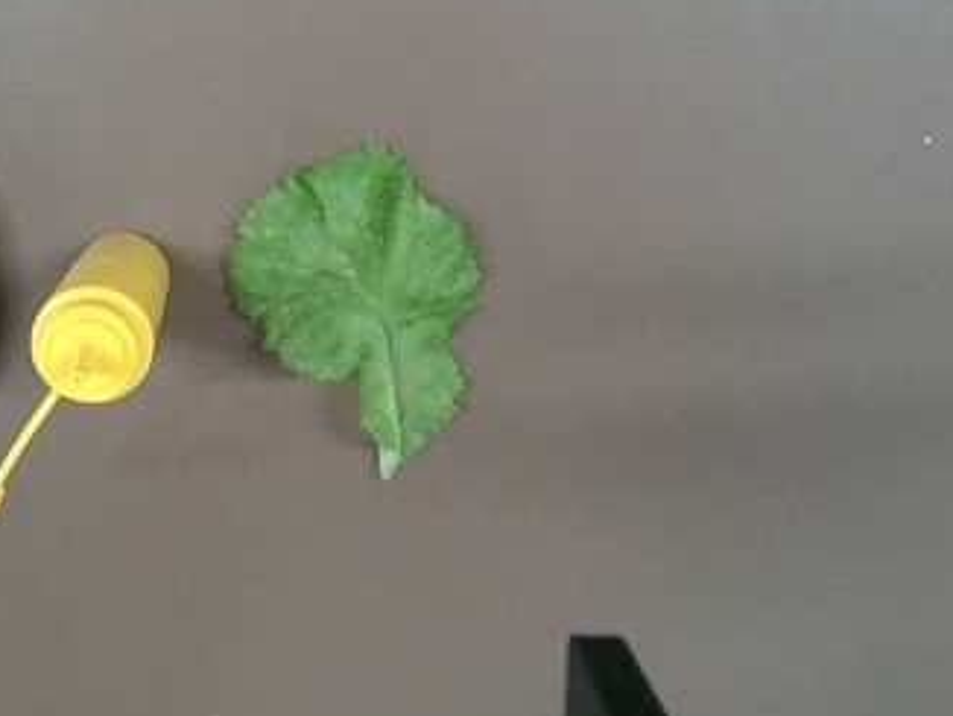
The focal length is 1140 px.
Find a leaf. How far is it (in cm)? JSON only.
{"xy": [355, 273], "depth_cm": 55.2}
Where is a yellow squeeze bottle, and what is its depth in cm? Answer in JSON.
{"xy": [95, 331], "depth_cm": 43.4}
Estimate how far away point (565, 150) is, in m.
0.570
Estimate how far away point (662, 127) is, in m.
0.568
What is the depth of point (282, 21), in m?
0.557
